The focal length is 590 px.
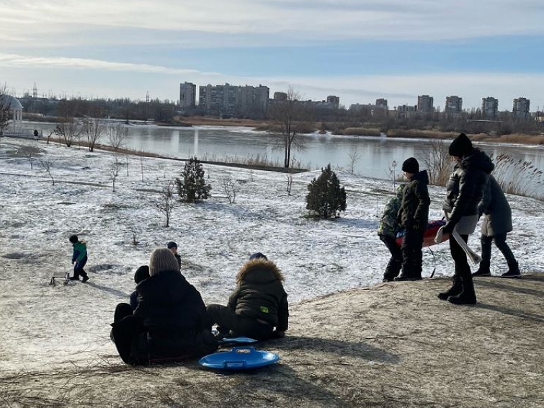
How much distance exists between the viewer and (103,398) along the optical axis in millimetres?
4115

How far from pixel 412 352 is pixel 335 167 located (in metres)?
28.4

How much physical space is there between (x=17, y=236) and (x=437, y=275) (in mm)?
8826

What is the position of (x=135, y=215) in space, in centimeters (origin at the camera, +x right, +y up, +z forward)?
(-353, -29, 1527)

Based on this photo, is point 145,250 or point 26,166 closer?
point 145,250

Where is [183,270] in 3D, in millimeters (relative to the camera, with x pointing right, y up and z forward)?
(-1643, -1235, 11004)

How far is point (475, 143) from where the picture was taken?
58.1 metres

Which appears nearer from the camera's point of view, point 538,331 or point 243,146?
point 538,331

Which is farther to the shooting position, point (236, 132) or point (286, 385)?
point (236, 132)

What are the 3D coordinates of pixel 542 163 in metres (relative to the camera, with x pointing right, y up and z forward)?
(18.10, 2.67, 39.92)

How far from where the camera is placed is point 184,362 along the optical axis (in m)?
5.11

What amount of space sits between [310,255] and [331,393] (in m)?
7.72

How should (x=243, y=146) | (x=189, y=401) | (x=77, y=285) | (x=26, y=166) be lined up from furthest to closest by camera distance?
(x=243, y=146) → (x=26, y=166) → (x=77, y=285) → (x=189, y=401)

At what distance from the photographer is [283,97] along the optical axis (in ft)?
143

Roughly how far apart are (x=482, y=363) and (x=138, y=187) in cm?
1689

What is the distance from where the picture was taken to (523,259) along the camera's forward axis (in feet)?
36.0

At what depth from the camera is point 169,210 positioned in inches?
629

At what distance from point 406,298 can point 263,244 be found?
6.06 meters

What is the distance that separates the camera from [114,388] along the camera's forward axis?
4.32 m

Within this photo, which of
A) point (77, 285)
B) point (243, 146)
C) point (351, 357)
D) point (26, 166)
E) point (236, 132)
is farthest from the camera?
point (236, 132)

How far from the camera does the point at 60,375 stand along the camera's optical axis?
480 centimetres

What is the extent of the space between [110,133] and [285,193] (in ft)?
107

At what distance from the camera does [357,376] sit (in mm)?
4684
